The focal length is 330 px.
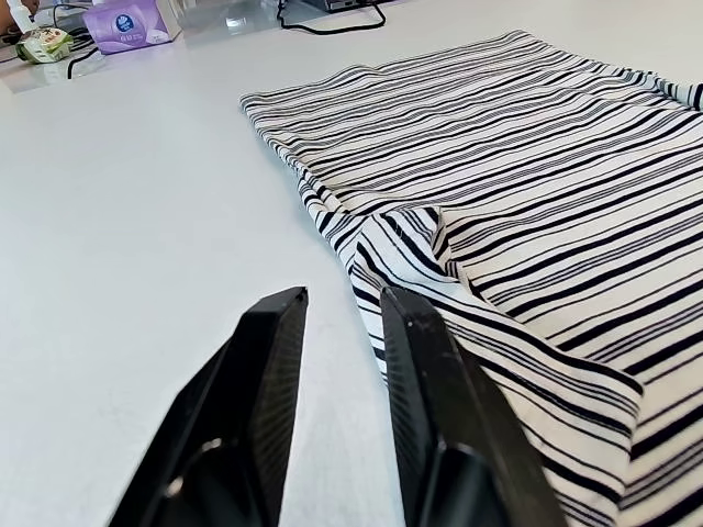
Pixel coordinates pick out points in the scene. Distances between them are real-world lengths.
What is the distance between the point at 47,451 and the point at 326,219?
0.509ft

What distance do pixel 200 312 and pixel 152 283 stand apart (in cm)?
4.0

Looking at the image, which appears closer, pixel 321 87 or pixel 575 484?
pixel 575 484

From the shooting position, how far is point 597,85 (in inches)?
10.90

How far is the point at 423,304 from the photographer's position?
8.0cm

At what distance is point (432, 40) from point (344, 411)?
18.13 inches

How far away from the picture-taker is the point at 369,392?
128 mm

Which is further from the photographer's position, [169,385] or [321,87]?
[321,87]

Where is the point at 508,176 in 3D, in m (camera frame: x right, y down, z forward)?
(0.097, -0.067, 0.210)

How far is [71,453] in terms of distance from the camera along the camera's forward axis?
12.6 centimetres

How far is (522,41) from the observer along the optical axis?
0.372m

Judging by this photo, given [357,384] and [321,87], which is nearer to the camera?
[357,384]

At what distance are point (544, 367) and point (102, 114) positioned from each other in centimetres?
46.9

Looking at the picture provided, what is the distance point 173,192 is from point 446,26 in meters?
0.426

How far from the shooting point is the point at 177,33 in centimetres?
59.1

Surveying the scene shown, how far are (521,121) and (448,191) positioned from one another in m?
0.108

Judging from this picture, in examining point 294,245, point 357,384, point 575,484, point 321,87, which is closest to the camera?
point 575,484

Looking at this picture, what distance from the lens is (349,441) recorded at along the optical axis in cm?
11.6

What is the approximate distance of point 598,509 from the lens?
9.4 cm

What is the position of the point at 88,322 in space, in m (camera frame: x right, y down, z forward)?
(-0.135, 0.021, 0.170)

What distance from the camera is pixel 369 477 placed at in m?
0.108

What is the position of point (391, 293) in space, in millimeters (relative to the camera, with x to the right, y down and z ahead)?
(10, 3, 91)

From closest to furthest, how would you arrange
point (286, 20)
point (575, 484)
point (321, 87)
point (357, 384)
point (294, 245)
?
point (575, 484) → point (357, 384) → point (294, 245) → point (321, 87) → point (286, 20)
